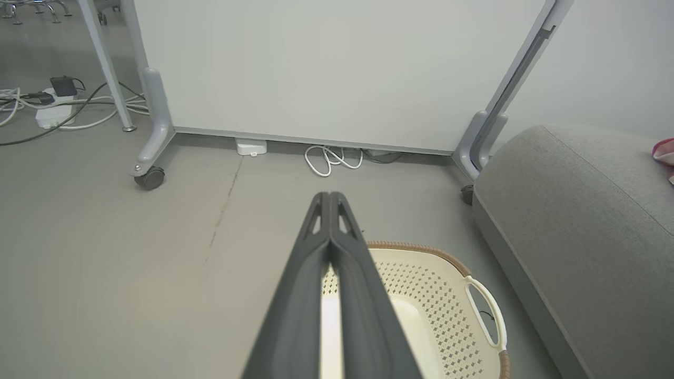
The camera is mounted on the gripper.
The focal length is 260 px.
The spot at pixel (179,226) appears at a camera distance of 59 cm.
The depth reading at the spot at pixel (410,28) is 63 cm.
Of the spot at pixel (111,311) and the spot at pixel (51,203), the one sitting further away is the spot at pixel (51,203).
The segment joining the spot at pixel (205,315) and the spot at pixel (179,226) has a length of 23 cm.
